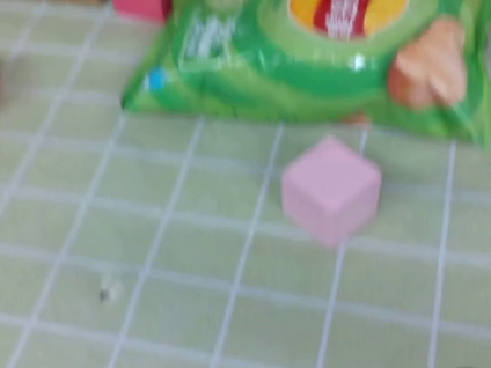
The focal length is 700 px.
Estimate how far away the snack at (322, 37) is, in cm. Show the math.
Physical size ≈ 18.3 cm
Edges: (167, 23), (483, 53)
Apparent size = √((483 − 167)² + (53 − 23)²) = 317 px
Distance = focal length × physical size / apparent size = 700 × 18.3 / 317 = 40.4 cm
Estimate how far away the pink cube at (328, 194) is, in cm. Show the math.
Physical size ≈ 4.7 cm
Edges: (303, 227), (359, 155)
Apparent size = √((359 − 303)² + (227 − 155)²) = 91 px
Distance = focal length × physical size / apparent size = 700 × 4.7 / 91 = 36.2 cm
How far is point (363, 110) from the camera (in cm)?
39.0
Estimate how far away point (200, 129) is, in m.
0.424
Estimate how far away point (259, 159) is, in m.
0.406
